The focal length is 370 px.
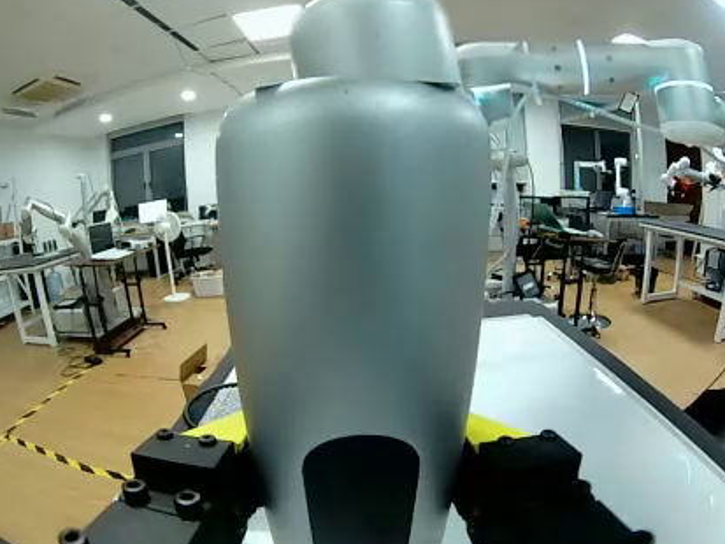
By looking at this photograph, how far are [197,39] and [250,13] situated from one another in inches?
27.49

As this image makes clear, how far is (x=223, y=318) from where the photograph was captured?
10.243 feet

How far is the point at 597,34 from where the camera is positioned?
2593 mm

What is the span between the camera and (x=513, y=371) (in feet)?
1.669

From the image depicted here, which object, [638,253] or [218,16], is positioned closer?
[218,16]

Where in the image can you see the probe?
(358, 395)

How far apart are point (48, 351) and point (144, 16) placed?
9.388 ft

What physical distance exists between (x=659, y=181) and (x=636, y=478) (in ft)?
22.380

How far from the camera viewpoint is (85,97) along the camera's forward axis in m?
3.259

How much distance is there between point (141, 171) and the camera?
5299 millimetres

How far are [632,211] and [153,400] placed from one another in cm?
486.5

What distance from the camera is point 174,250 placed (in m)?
4.456

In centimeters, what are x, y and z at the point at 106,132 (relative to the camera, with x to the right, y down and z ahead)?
(-443.2, -243.7, 498.4)

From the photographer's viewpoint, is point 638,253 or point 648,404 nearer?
point 648,404

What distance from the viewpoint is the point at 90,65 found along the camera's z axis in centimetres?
250.3

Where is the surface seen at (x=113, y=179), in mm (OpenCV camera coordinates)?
(-4351, -1627, 5295)

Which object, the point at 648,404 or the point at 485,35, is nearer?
the point at 648,404

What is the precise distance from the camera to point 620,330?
7.465 ft
